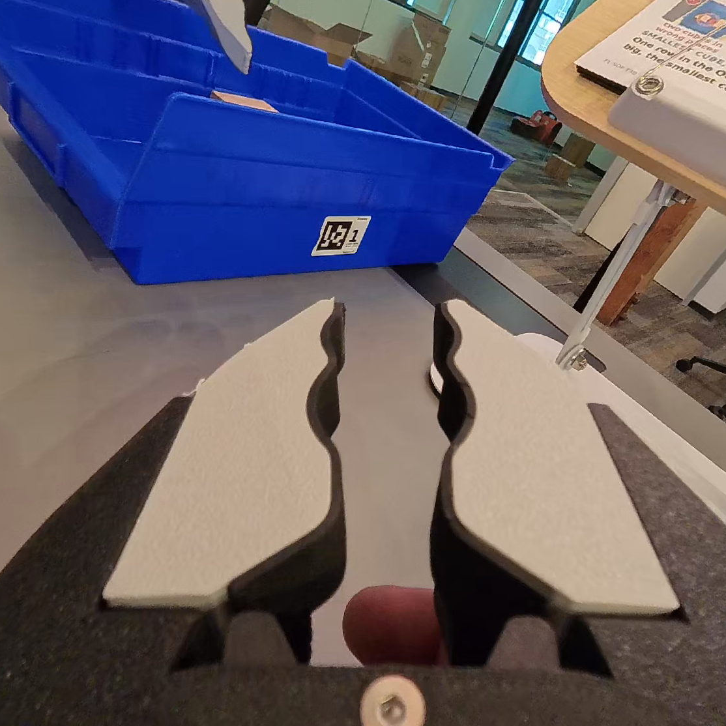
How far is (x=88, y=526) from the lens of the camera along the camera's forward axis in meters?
0.07

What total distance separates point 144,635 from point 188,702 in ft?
0.04

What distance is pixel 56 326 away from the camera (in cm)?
23.7

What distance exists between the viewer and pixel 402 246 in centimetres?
39.8

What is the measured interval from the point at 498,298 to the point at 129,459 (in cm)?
40.1

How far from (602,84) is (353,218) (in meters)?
0.16

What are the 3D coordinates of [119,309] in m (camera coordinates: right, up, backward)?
(-0.117, 0.027, -0.260)

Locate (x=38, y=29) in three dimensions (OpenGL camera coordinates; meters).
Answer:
(-0.204, 0.212, -0.336)

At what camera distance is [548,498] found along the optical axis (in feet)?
0.24

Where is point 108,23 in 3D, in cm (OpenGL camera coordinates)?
(-17.0, 23.0, -35.6)

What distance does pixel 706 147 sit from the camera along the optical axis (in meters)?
0.21

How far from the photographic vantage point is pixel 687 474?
1.042 feet

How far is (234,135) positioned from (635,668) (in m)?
0.25

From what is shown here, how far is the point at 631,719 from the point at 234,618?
0.04m

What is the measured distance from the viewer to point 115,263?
11.30 inches

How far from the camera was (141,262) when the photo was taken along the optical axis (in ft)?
0.88

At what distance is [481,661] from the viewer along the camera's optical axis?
6.42 inches
